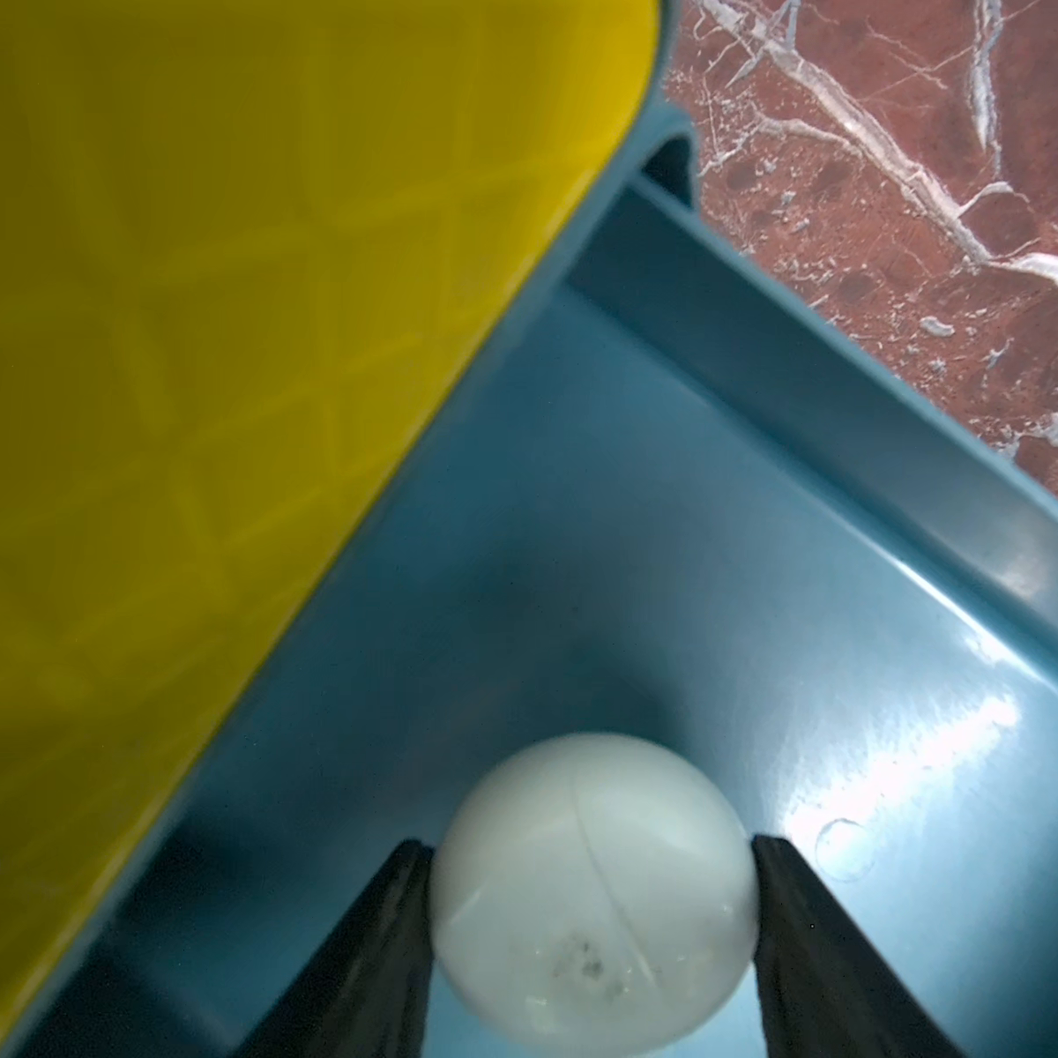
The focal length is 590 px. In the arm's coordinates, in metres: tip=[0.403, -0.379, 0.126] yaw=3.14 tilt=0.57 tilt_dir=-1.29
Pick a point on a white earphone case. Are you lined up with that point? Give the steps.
White earphone case: at (592, 908)
Spot straight below the gripper: (591, 860)
Error right in the picture ≈ 0.002 m
Error up in the picture ≈ -0.001 m
Picture right, in the arm's axes = (cos(yaw), sin(yaw)) = (cos(3.14), sin(3.14)) = (-1.000, 0.002)
Picture up, in the arm's axes = (-sin(yaw), cos(yaw)) = (-0.002, -1.000)
Move = error right × picture right + error up × picture up = 0.002 × (-1.000, 0.002) + (-0.001) × (-0.002, -1.000) = (-0.002, 0.001) m
New position = tip + move = (0.403, -0.379) + (-0.002, 0.001) = (0.401, -0.378) m
Distance to move = √((-0.002)² + 0.001²) = 0.002 m
Lined up (within 0.02 m)? 0.002 < 0.02, so yes
